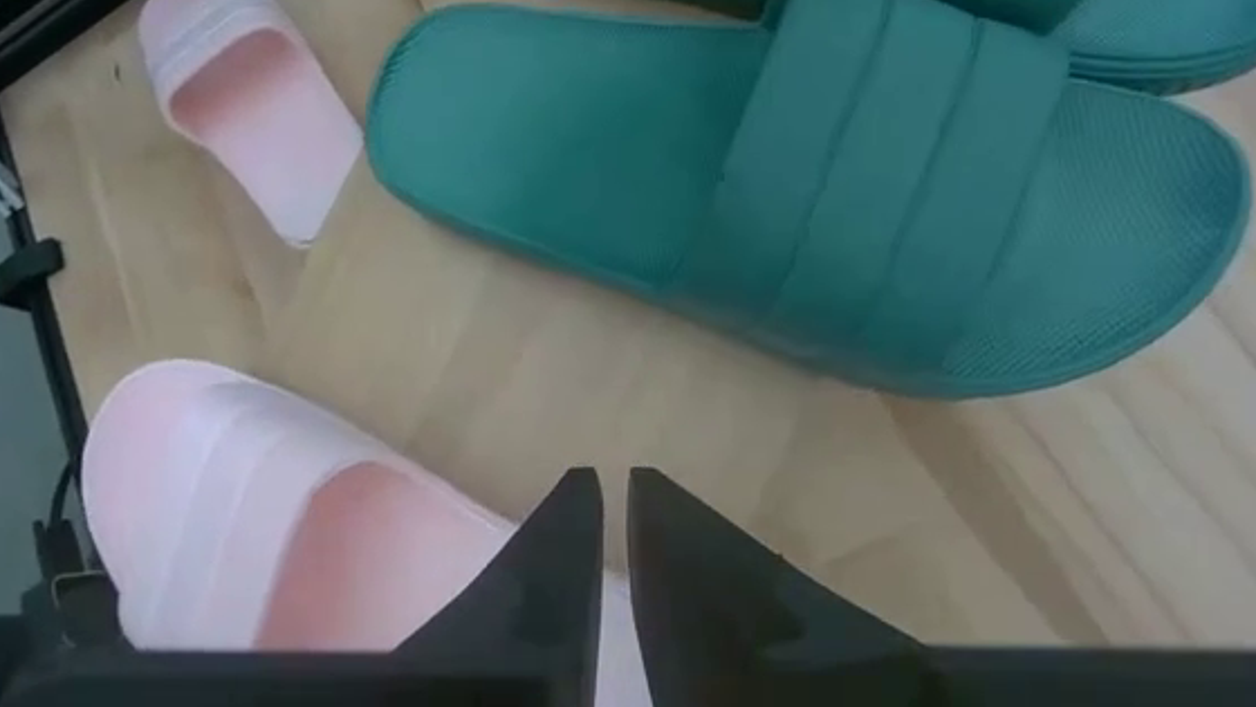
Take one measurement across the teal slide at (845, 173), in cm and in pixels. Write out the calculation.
Real span ≈ 25.1 cm
Edges: (421, 20), (1199, 301)
Span in the image = √((1199 − 421)² + (301 − 20)²) = 827 px
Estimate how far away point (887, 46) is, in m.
0.184
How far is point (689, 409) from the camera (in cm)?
24.2
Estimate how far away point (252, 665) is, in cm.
3.4
